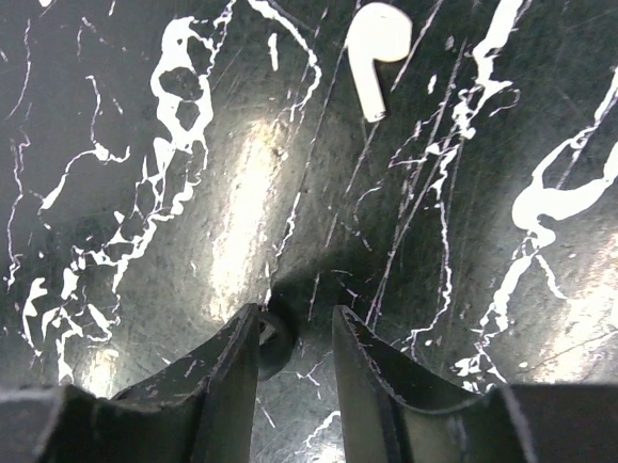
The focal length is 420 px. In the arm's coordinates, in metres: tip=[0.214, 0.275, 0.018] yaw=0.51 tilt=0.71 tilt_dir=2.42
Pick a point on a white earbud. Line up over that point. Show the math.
White earbud: pixel (380, 32)
Spot straight below the gripper: (299, 308)
Gap right in the image ≈ 0.029 m
Gap up in the image ≈ 0.088 m
Image right, in the arm's axes = (cos(yaw), sin(yaw)) = (cos(0.51), sin(0.51)) = (0.873, 0.488)
Image up, in the arm's axes = (-sin(yaw), cos(yaw)) = (-0.488, 0.873)
Move = gap right * image right + gap up * image up = 0.029 * (0.873, 0.488) + 0.088 * (-0.488, 0.873) = (-0.018, 0.091) m
Target = tip + move = (0.214, 0.275) + (-0.018, 0.091) = (0.196, 0.366) m
Length of the move = sqrt((-0.018)^2 + 0.091^2) = 0.093 m
Lined up before moving (within 0.02 m)? 0.093 >= 0.02, so no
